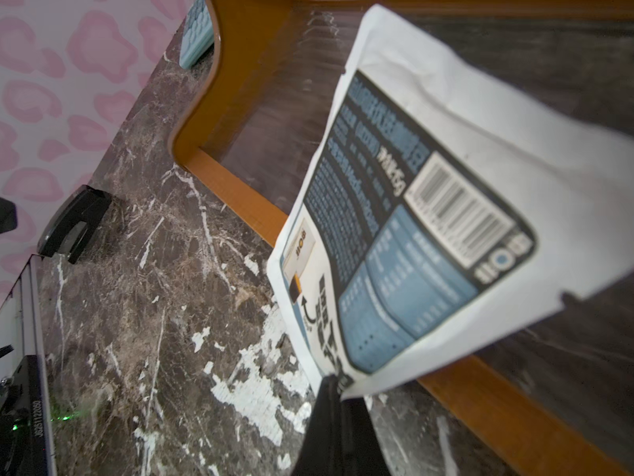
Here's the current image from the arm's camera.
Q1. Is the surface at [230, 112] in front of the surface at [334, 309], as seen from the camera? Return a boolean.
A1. False

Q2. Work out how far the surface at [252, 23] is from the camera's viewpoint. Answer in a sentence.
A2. The surface at [252, 23] is at a depth of 22.7 cm.

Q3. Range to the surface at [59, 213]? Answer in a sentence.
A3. The z-distance from the camera to the surface at [59, 213] is 37.6 cm.

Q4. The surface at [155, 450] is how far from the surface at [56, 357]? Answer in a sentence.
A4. Taking depth into account, the surface at [56, 357] and the surface at [155, 450] are 23.6 cm apart.

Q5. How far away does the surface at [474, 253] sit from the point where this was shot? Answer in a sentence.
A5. Relative to the camera, the surface at [474, 253] sits at a depth of 5.3 cm.

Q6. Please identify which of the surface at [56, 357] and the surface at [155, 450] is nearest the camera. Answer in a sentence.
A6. Of the surface at [56, 357] and the surface at [155, 450], nearest the camera position is the surface at [155, 450].

